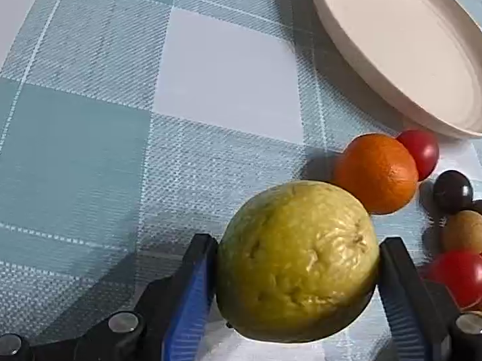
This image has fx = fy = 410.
Q: the big yellow fruit at <299, 249>, width
[cm] Leave out the unit.
A: 4.2
Q: Say the depth of the big yellow fruit at <299, 249>. [cm] Leave out the unit.
A: 9.6
Q: Where along the depth axis is the cream plate, counting from the camera, in cm? Leave out the unit.
A: 30.6
